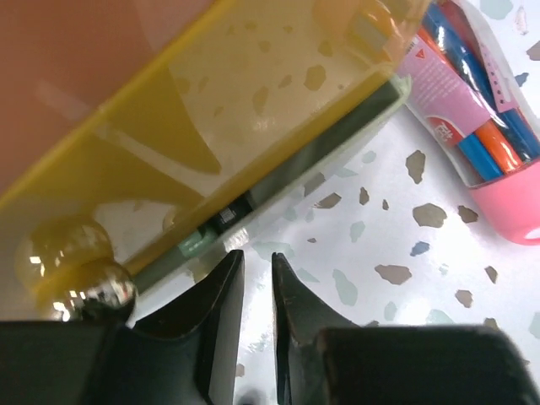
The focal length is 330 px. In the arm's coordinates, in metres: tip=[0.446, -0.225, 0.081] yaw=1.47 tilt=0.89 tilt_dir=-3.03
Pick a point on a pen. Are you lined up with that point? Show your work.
Pen: at (466, 63)
Spot straight below the gripper: (286, 245)
Offset right in the picture ≈ 0.093 m
Offset up in the picture ≈ 0.092 m
Picture right, in the arm's axes = (cos(yaw), sin(yaw)) = (cos(1.47), sin(1.47)) = (0.101, 0.995)
Picture up, in the arm's axes = (-sin(yaw), cos(yaw)) = (-0.995, 0.101)
Move = offset right × picture right + offset up × picture up = 0.093 × (0.101, 0.995) + 0.092 × (-0.995, 0.101) = (-0.082, 0.102) m
New position = tip + move = (0.446, -0.225) + (-0.082, 0.102) = (0.364, -0.123) m
Distance to move = √((-0.082)² + 0.102²) = 0.131 m
Lined up (within 0.02 m)? 0.131 ≥ 0.02, so no
